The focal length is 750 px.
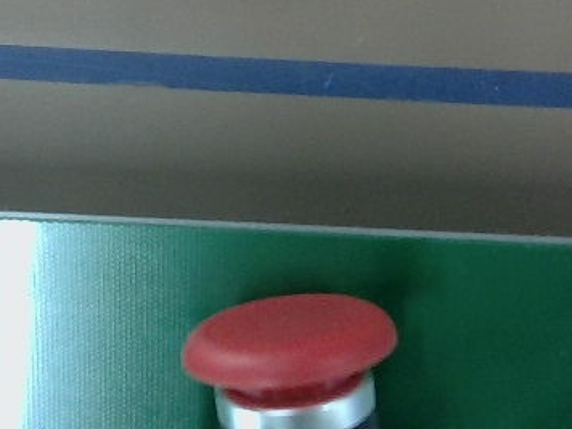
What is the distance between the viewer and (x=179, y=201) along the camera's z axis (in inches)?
9.05

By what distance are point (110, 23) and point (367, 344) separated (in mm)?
139

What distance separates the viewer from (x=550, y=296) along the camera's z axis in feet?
0.511

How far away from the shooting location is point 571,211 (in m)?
0.225

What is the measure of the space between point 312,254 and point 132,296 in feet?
0.131

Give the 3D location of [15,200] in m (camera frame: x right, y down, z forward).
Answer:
(-0.084, -0.004, 0.232)

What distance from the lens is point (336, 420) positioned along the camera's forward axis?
13.9cm

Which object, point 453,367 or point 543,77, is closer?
point 453,367

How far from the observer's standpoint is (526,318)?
0.512 ft

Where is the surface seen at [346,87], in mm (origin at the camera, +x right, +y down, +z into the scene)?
(18, -38, 227)

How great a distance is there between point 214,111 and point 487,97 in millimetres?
81

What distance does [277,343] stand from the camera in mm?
138

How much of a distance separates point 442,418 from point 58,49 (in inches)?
6.18

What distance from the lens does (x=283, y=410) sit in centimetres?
13.7

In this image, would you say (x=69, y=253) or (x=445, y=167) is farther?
(x=445, y=167)

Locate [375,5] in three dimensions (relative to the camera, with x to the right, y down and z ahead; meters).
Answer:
(0.026, -0.061, 0.226)

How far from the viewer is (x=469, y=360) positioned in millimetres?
157

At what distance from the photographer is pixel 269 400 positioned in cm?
14.0

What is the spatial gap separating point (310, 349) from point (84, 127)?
126 mm

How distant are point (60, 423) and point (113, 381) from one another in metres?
0.015

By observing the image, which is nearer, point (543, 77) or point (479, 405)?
point (479, 405)
